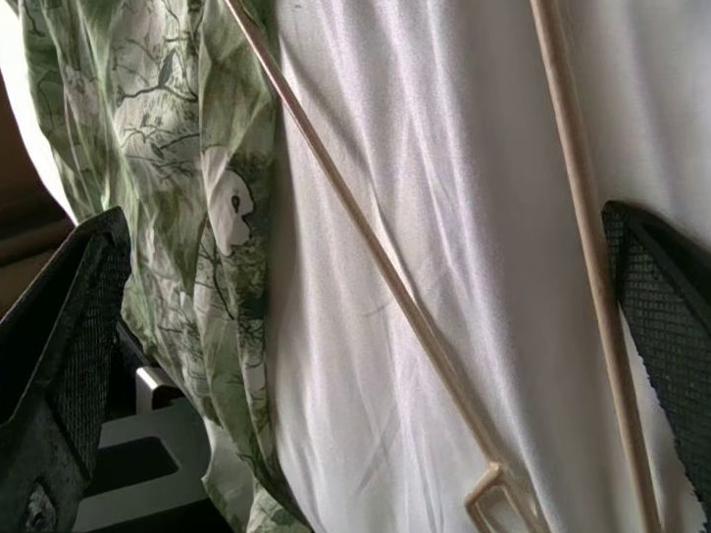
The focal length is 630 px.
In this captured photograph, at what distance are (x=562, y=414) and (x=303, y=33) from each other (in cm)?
12.6

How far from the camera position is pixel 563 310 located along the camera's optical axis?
139mm

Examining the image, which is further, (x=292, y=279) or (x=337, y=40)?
(x=292, y=279)

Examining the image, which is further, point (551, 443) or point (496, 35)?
point (551, 443)

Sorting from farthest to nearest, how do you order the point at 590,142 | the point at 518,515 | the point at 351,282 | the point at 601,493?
the point at 351,282
the point at 518,515
the point at 601,493
the point at 590,142

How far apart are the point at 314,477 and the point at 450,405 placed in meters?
0.156

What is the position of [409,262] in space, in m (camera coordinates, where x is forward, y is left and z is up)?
(0.181, -0.015, 0.001)

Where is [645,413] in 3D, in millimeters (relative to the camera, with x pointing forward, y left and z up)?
(131, -58, -29)

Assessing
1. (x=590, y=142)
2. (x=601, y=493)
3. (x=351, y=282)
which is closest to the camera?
(x=590, y=142)

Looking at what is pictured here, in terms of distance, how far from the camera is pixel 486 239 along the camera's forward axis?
14.8cm

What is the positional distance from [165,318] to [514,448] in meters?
0.343

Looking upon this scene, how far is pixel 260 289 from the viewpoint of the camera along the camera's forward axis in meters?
0.280

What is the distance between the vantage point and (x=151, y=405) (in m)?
0.692

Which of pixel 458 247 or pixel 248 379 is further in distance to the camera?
pixel 248 379

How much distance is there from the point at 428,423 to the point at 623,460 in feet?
0.241

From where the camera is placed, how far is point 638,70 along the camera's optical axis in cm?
10.7

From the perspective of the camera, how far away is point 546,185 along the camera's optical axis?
0.430ft

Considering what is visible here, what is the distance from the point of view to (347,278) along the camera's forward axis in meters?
0.222

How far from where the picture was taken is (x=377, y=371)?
0.744 feet

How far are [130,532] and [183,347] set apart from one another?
0.521 feet

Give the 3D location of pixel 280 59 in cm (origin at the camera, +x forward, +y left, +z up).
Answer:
(20.3, 2.4, 6.7)

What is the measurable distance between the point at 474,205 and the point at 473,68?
31mm

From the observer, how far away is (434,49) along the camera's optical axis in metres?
0.142
